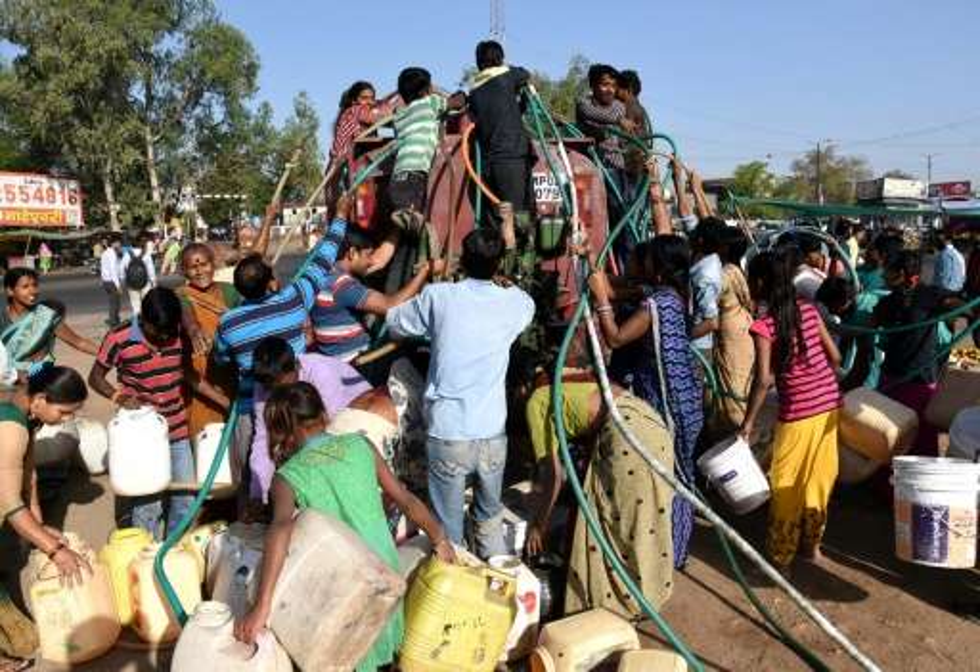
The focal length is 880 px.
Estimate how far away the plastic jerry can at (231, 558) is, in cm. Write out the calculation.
Endpoints: (204, 574), (265, 527)
Actual size ≈ 37.1 cm
Apparent size = √((265 - 204)² + (574 - 527)²) = 77 px
Distance = focal length × actual size / apparent size = 880 × 37.1 / 77 = 424.0 cm
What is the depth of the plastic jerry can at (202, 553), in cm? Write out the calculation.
Endpoints: (218, 521), (200, 581)
Actual size ≈ 32.2 cm
Apparent size = √((218 - 200)² + (581 - 521)²) = 63 px
Distance = focal length × actual size / apparent size = 880 × 32.2 / 63 = 449.8 cm
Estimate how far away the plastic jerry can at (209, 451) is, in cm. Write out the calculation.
Endpoints: (209, 423), (215, 488)
Actual size ≈ 36.1 cm
Apparent size = √((215 - 209)² + (488 - 423)²) = 65 px
Distance = focal length × actual size / apparent size = 880 × 36.1 / 65 = 488.7 cm
